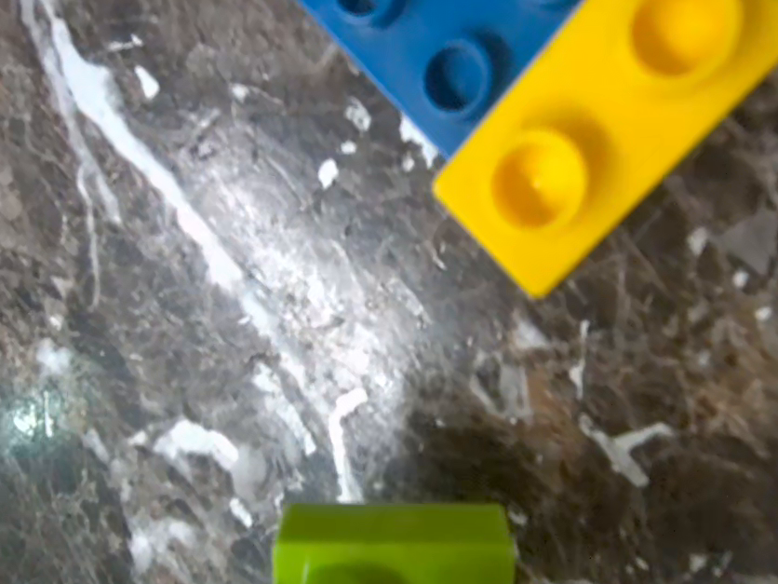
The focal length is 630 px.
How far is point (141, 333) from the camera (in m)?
0.128
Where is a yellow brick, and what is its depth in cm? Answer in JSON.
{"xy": [683, 27], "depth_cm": 5.4}
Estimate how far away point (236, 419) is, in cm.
12.5
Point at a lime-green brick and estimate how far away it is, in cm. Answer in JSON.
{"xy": [391, 575], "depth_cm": 8.2}
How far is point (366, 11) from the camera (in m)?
0.080
